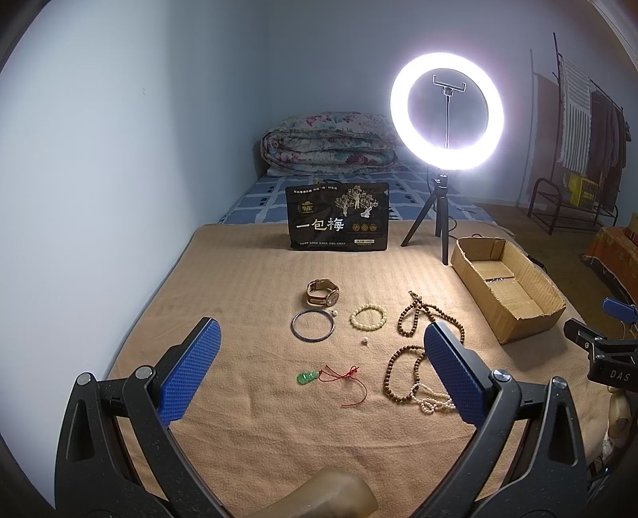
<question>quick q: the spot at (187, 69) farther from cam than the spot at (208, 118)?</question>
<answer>no</answer>
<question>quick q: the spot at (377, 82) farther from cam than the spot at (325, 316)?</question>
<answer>yes</answer>
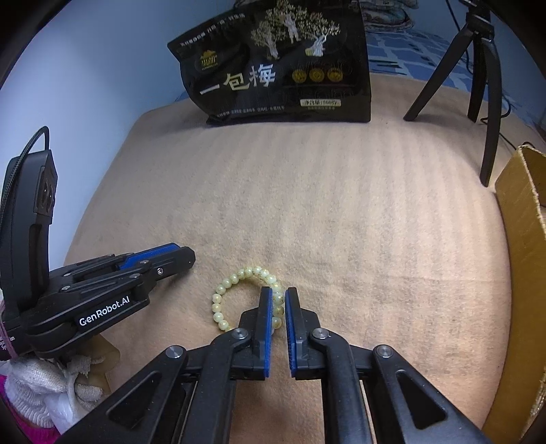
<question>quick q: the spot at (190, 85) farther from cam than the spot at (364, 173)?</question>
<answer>yes</answer>
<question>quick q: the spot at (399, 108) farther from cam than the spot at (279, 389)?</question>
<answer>yes</answer>
